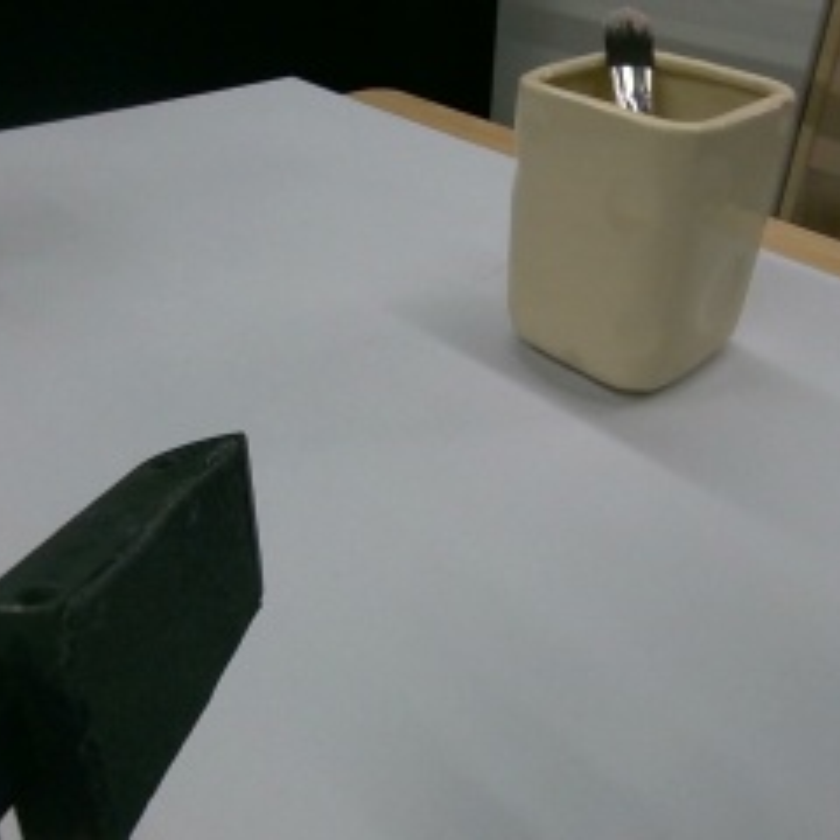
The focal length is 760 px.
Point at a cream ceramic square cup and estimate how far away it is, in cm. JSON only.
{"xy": [645, 187], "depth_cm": 24.3}
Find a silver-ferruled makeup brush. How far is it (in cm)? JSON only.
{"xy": [628, 78], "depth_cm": 29.4}
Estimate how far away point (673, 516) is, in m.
0.250
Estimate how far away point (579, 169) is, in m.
0.257
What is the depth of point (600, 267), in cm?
27.0
